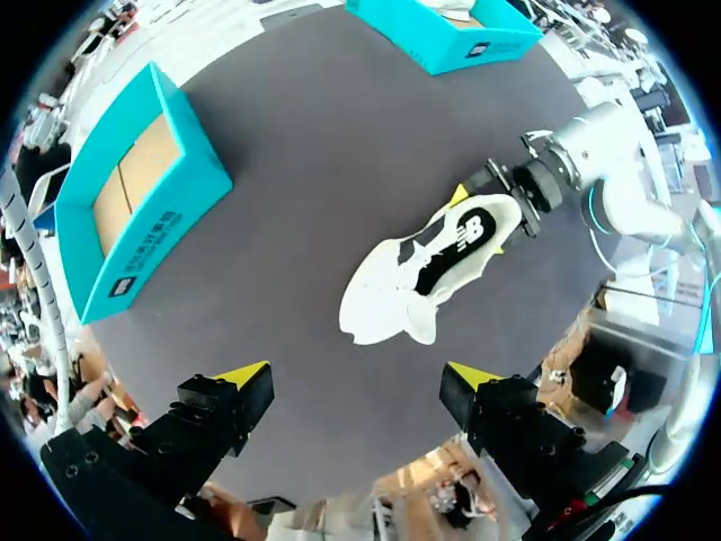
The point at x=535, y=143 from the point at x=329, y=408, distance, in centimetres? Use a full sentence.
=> The point at x=535, y=143 and the point at x=329, y=408 are 68.3 cm apart.
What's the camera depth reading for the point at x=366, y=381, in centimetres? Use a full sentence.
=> Judging by eye, the point at x=366, y=381 is 37.3 cm from the camera.
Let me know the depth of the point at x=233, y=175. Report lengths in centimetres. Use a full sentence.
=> In this image, the depth of the point at x=233, y=175 is roughly 31.9 cm.
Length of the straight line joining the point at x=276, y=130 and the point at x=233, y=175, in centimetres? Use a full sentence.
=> The point at x=276, y=130 and the point at x=233, y=175 sit about 10.0 cm from each other.
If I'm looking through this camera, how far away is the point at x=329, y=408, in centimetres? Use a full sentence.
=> From the lens, the point at x=329, y=408 is about 37.3 cm away.
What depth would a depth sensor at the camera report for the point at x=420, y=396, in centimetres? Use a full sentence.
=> Seen from the camera, the point at x=420, y=396 lies at a depth of 38.5 cm.
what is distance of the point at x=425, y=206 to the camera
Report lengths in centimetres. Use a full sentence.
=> The distance from the camera to the point at x=425, y=206 is 35.0 cm.
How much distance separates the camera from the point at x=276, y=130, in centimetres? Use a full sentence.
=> The camera is separated from the point at x=276, y=130 by 31.6 cm.
